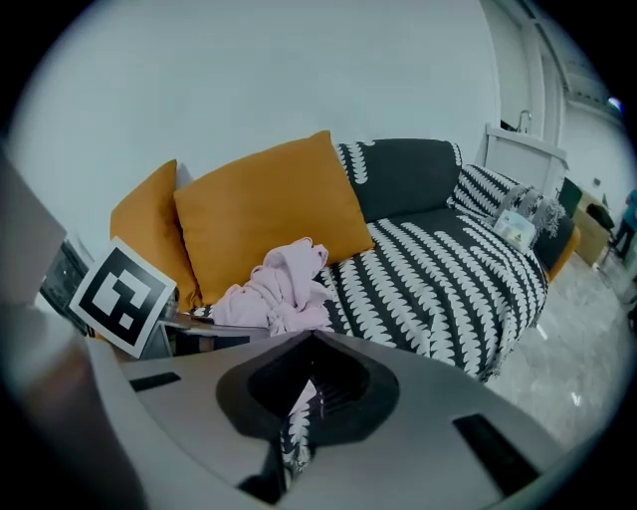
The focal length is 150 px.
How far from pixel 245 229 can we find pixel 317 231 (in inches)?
6.52

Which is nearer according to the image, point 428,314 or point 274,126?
point 428,314

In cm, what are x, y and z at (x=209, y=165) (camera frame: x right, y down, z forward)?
(-38.0, -31.9, 41.9)

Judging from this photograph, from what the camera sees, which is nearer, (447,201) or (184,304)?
(184,304)

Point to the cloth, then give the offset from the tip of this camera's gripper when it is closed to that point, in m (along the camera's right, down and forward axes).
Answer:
[274,290], offset (-0.052, -0.005, 0.094)

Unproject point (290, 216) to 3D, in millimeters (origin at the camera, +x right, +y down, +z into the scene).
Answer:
(-61, -89, 332)

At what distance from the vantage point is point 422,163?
462 mm

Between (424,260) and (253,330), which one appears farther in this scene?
(424,260)

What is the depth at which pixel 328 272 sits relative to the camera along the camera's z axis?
1.274 feet

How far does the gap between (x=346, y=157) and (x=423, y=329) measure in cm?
50.4

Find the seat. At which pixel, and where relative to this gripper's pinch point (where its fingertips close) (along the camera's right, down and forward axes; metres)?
(439,279), offset (0.276, -0.002, 0.168)

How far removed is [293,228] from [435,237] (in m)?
0.418

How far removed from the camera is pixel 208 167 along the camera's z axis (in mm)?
422

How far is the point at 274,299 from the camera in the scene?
193 millimetres

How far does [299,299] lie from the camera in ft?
0.693

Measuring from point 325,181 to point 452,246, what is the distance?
39.2 centimetres

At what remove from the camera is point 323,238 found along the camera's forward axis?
35.8 centimetres

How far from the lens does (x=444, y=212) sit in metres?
0.508

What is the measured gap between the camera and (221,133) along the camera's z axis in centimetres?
36.9
